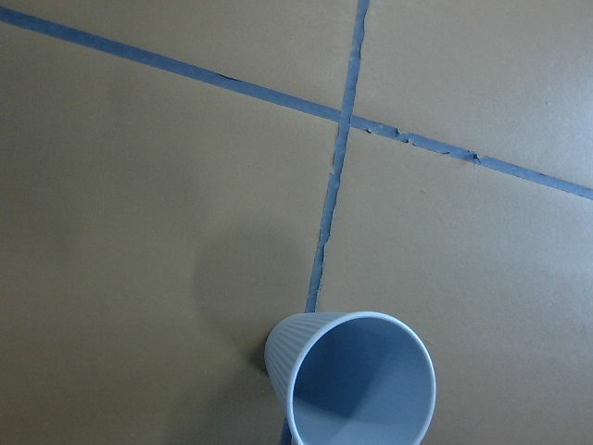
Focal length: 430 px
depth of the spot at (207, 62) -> 314 mm
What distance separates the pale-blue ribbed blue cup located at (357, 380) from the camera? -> 285 mm
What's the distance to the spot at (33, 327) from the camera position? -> 268 mm
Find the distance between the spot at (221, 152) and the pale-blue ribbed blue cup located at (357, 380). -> 184 mm
